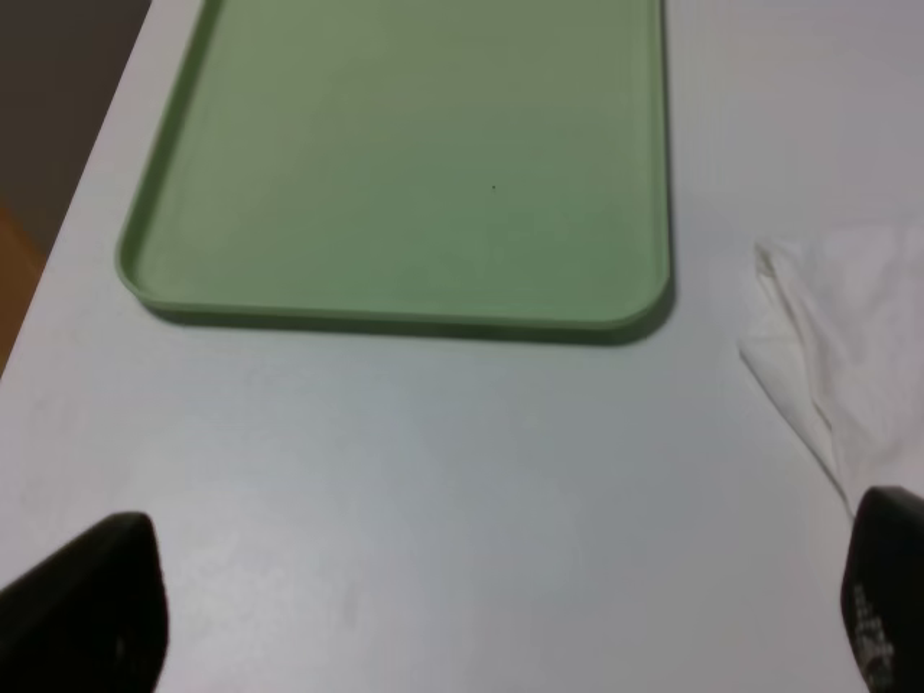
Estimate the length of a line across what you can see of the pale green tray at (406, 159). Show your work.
Real span ≈ 25.8 cm
Edges: (146, 171), (669, 171)
Span in pixels = 669 - 146 = 523 px
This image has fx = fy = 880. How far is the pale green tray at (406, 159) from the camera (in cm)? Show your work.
Depth = focal length × real span / span in pixels = 880 × 25.8 / 523 = 43.4 cm
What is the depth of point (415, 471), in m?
0.345
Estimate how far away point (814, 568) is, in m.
0.312
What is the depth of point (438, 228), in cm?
41.6
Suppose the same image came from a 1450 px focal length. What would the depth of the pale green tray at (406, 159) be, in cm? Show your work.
Depth = focal length × real span / span in pixels = 1450 × 25.8 / 523 = 71.5 cm
